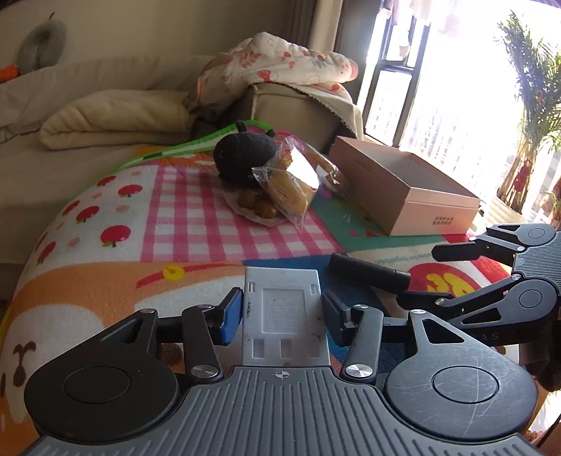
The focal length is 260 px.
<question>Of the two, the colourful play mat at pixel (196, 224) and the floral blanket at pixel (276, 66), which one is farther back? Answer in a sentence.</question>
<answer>The floral blanket is further away.</answer>
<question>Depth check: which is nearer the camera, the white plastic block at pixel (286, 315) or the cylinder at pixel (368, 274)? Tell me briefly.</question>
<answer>Going with the white plastic block.</answer>
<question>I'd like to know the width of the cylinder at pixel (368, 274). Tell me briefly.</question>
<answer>2.0 cm, roughly.</answer>
